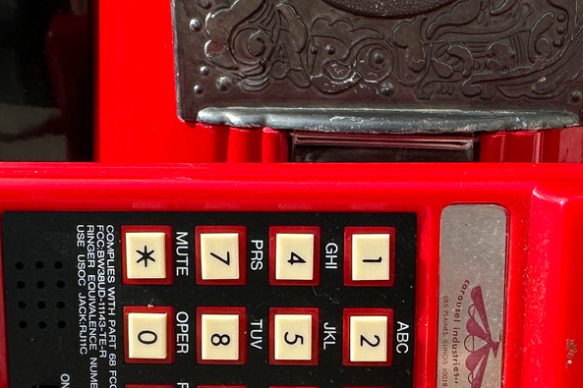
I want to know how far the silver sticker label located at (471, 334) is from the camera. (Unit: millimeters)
around 278 millimeters
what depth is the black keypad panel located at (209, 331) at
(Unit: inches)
around 11.1 inches
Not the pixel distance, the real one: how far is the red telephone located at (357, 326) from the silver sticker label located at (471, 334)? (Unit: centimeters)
around 2.2 centimeters
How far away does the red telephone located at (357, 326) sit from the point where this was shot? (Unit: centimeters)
around 28.1 centimeters
